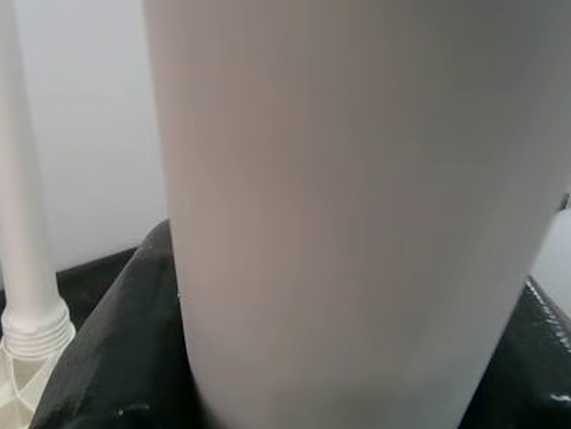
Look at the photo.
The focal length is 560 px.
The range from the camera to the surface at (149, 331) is 61 mm.
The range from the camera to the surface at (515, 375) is 60 mm.
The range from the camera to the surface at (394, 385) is 55 mm.
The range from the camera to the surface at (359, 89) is 47 mm.
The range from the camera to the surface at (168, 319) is 62 mm.
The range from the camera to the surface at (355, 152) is 50 mm.
